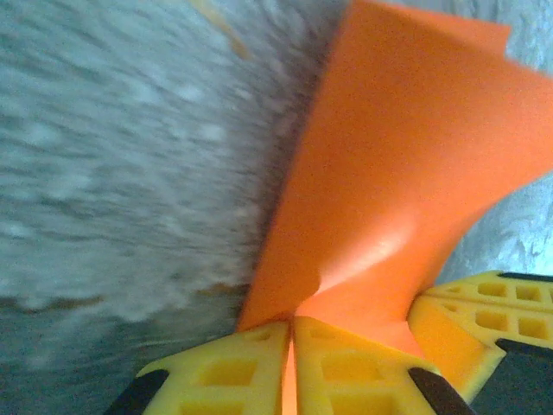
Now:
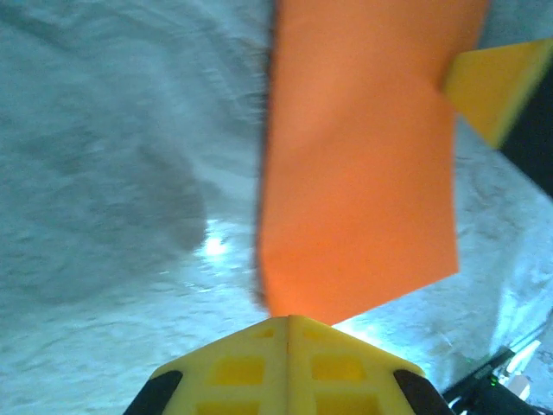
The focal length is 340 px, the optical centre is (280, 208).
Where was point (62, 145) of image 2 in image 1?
out of view
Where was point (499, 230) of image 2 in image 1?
hidden
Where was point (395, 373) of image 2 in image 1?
on the gripper
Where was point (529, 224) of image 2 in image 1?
hidden
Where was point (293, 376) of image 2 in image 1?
on the gripper
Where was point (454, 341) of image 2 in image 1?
out of view
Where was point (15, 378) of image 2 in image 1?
out of view
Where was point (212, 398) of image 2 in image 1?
on the gripper
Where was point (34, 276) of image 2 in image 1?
out of view
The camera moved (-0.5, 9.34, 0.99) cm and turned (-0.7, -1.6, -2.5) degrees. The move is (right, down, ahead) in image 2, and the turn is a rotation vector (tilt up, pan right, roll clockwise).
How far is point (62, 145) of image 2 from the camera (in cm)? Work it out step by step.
Match in image 1: out of view, so can't triangulate
Depth by eye ≈ 6.9 cm
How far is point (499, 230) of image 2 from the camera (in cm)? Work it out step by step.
Match in image 1: hidden, so can't triangulate
Depth by eye ≈ 24.5 cm
